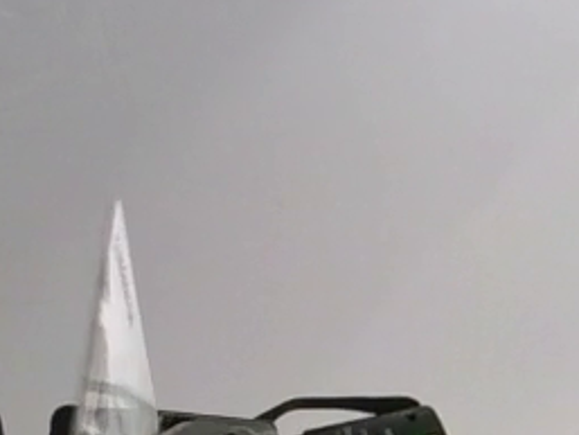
what depth is point [46, 138] at
A. 60.8 cm B. 105.4 cm

A

Camera-wise, point [73, 91] or point [467, 431], which is closer?
A. point [467, 431] B. point [73, 91]

B

How far from the camera would you say point [453, 10] is?
A. 63.6 cm B. 227.0 cm C. 120.2 cm

A

Using depth, how far is point [253, 152] from point [453, 10]?
A. 3.4 cm B. 7.1 cm C. 1.6 cm D. 14.7 cm

D

What's the camera's distance to point [341, 388]?
A. 36.6 cm B. 70.8 cm

B

What's the depth to point [253, 152]?
A. 63.7 cm B. 40.5 cm C. 100.1 cm D. 157.5 cm

A

Point [174, 116] — depth?
A. 90.3 cm B. 62.4 cm C. 130.6 cm D. 43.1 cm

B

